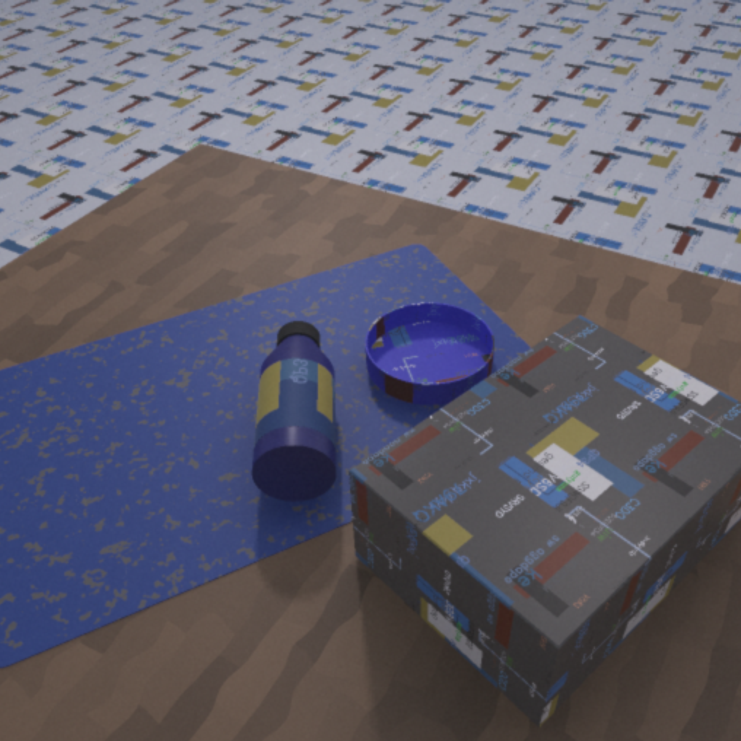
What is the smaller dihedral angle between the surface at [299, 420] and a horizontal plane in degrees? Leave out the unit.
12

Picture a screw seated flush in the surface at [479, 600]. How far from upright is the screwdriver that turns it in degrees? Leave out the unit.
90

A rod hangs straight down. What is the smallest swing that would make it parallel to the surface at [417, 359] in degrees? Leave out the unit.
90

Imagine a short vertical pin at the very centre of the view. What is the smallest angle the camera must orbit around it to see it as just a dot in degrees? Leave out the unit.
49

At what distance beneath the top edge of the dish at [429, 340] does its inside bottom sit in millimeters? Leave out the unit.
17

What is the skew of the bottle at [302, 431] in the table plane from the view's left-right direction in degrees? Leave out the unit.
87

